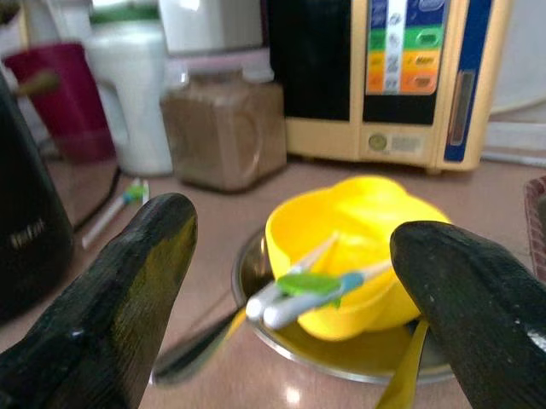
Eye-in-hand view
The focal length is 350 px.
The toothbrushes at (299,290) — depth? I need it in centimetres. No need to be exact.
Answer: approximately 13 cm
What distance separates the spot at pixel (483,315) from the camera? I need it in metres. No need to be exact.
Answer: approximately 0.07 m
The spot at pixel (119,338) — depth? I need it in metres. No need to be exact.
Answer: approximately 0.06 m
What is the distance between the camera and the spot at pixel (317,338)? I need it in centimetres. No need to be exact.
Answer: approximately 17 cm
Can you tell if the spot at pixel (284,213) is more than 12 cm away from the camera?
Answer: yes
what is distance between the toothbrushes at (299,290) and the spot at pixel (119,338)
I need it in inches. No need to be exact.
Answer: approximately 3 in
